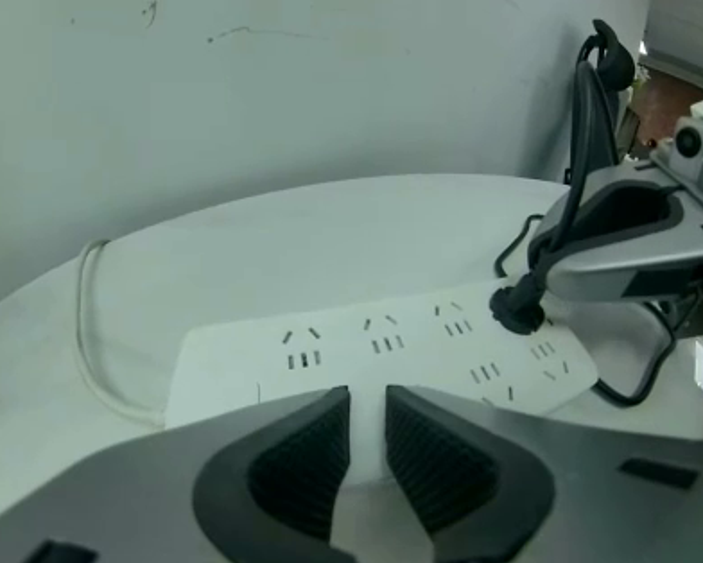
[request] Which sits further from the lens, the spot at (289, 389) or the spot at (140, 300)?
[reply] The spot at (140, 300).
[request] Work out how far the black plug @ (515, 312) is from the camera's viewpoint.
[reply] 0.146 m.
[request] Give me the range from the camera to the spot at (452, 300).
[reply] 0.153 m.
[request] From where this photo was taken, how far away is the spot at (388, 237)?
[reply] 0.264 m.
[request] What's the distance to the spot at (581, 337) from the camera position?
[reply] 0.169 m.
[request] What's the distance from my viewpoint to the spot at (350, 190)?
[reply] 0.339 m.
